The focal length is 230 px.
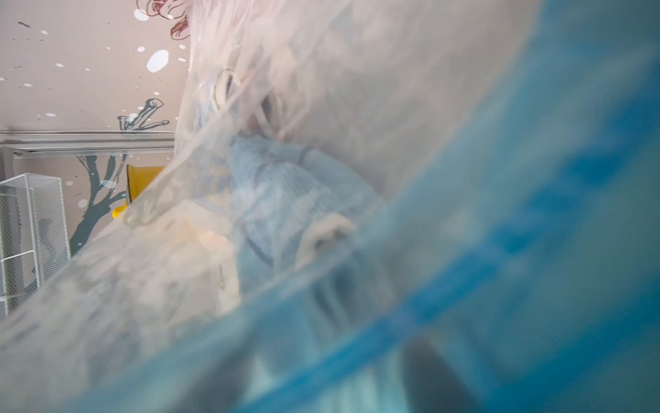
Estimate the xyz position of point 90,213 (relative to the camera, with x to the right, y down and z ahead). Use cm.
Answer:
(-57.9, 2.2, 56.2)

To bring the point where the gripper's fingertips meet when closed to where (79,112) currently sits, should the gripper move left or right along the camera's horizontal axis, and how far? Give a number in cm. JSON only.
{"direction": "left", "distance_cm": 54.7}

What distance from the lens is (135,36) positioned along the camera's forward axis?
387mm

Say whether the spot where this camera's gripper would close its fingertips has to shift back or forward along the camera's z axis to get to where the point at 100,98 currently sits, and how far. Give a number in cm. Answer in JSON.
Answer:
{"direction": "forward", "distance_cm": 39.1}

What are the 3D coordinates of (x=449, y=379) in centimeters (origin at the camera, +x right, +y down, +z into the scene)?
(2.9, 3.9, 5.6)

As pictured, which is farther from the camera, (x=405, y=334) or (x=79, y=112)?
(x=79, y=112)

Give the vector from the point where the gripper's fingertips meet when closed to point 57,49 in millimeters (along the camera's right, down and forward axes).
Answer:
(-442, -285, 281)

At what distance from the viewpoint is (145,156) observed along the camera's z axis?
2.115ft

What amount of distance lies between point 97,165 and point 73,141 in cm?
6.3

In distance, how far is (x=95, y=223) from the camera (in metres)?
0.56

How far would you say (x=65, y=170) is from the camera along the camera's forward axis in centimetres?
55.4

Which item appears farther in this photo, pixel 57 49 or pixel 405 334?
pixel 57 49

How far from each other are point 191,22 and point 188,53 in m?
0.10

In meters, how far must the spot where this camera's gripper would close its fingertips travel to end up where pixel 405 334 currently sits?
0.04

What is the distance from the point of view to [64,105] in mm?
478

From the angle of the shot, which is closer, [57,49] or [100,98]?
[57,49]

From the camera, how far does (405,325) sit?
0.07 metres

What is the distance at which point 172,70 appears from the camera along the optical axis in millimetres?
467

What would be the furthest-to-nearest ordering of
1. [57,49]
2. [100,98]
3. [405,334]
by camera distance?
[100,98], [57,49], [405,334]

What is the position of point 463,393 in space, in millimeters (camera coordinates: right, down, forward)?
(31, 41, 54)

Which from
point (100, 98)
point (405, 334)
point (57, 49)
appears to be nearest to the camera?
point (405, 334)

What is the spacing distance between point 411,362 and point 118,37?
57.5cm

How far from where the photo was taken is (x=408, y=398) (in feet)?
0.20

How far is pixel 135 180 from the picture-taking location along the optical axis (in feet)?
1.36

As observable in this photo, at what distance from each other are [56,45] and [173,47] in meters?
0.16

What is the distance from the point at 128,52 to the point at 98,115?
0.22 meters

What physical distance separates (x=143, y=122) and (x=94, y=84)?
0.454 ft
